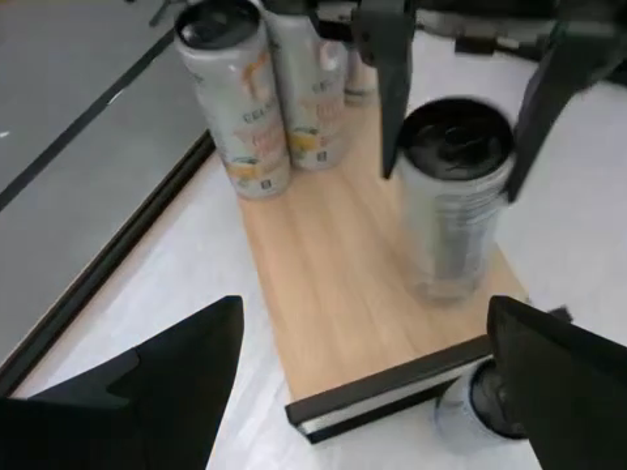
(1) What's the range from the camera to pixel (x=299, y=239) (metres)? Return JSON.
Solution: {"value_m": 0.362}
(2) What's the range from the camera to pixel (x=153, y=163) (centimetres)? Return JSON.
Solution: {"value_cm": 169.6}
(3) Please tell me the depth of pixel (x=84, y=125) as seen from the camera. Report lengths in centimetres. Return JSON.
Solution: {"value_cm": 183.5}
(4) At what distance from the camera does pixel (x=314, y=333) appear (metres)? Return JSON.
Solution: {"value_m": 0.321}
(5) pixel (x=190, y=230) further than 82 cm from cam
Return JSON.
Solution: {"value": false}
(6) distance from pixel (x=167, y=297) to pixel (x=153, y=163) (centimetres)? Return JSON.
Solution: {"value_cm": 132.8}
